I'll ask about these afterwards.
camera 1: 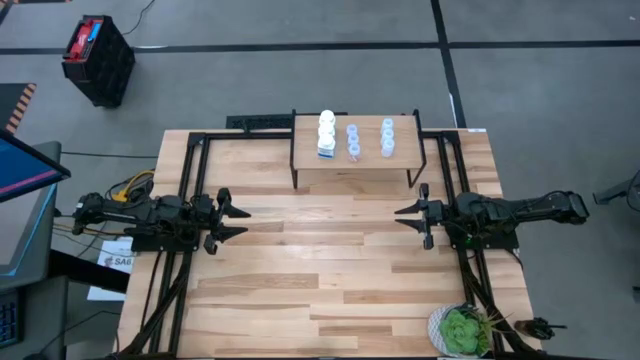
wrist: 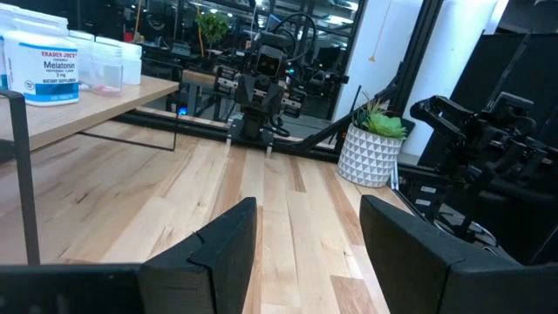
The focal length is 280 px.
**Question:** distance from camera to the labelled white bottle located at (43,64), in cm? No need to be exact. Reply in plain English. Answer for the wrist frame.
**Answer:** The labelled white bottle located at (43,64) sits 26 centimetres from the camera.

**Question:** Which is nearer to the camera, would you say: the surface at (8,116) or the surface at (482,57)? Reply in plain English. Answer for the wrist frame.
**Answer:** Of the surface at (8,116) and the surface at (482,57), the one in front from the camera's view is the surface at (8,116).

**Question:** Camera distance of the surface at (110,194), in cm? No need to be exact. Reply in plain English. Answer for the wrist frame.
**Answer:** The estimated depth of the surface at (110,194) from the camera is 42 centimetres.

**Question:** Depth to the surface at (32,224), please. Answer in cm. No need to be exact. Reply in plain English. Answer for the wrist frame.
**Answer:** The range from the camera to the surface at (32,224) is 22 centimetres.

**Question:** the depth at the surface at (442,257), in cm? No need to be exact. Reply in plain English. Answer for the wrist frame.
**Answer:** The surface at (442,257) sits 6 centimetres from the camera.

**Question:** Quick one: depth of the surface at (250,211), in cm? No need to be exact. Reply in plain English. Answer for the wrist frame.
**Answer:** Along the camera's viewing axis, the surface at (250,211) is 9 centimetres out.

